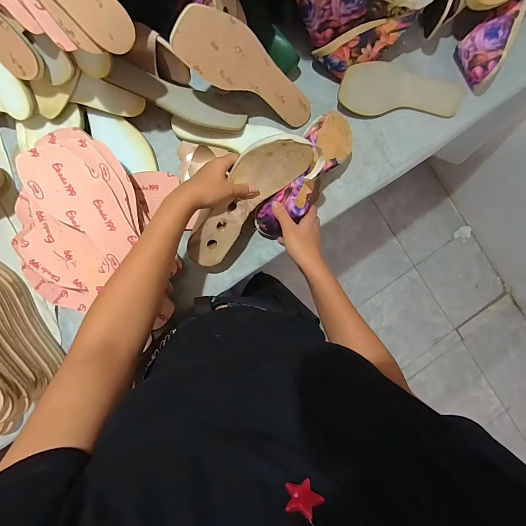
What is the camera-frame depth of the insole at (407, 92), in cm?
55.0
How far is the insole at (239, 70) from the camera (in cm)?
46.9
